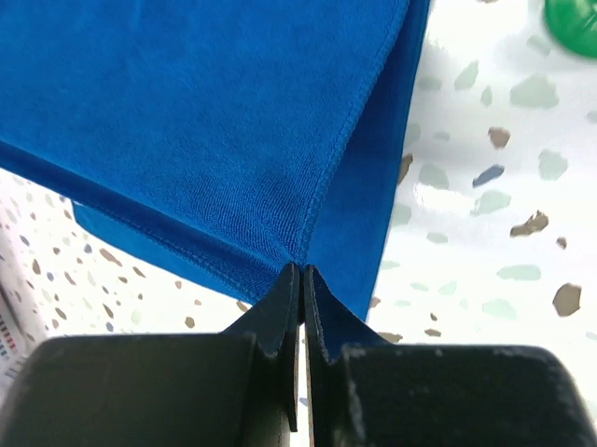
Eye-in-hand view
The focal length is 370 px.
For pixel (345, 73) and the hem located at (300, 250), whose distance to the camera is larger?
Pixel (345, 73).
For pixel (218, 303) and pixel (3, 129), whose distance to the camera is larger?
Pixel (218, 303).
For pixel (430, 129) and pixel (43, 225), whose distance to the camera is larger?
Pixel (43, 225).
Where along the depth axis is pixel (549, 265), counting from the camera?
192 mm.
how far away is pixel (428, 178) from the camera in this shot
201 mm.
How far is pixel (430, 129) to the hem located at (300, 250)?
103 mm.
